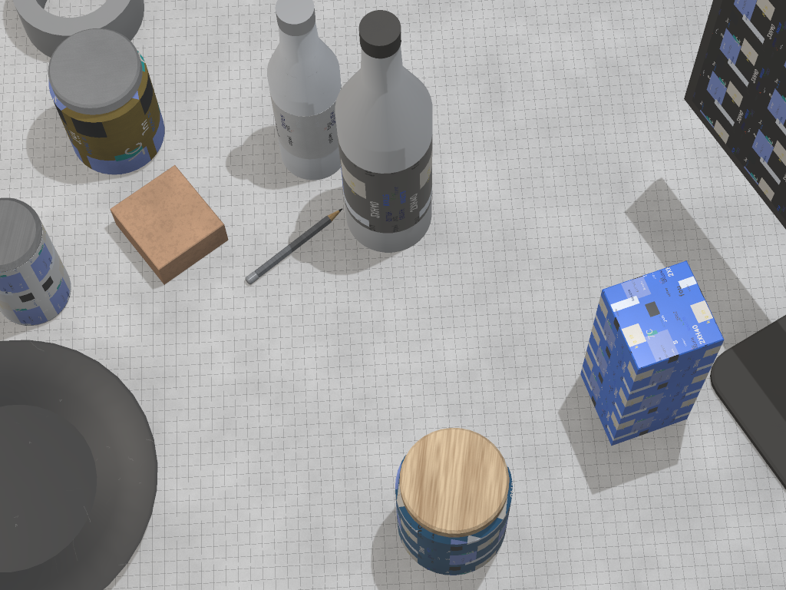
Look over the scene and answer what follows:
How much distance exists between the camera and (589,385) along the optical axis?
1.326 meters

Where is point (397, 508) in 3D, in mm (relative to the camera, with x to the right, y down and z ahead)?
(3, 163, 1220)

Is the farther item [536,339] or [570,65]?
[570,65]

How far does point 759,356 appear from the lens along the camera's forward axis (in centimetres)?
134.0

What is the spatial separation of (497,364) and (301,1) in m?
0.350

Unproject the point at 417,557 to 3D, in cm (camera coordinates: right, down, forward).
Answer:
(1.9, 20.8, 126.4)

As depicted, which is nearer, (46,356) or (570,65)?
(46,356)

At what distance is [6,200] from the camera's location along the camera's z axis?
128.6cm

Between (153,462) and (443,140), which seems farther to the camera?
(443,140)

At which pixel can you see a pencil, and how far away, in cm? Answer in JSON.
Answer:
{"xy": [291, 247], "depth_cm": 139.1}

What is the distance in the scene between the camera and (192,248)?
1.368 metres

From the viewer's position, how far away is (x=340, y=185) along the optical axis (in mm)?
1422

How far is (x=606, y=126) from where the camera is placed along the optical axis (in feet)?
4.726

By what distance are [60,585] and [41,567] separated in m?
0.026

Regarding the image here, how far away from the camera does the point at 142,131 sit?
138.2 cm

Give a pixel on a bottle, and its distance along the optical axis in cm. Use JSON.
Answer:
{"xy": [385, 142], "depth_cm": 121.8}

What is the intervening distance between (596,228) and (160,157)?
39.5 centimetres

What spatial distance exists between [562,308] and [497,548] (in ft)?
0.737

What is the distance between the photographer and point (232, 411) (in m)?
1.341
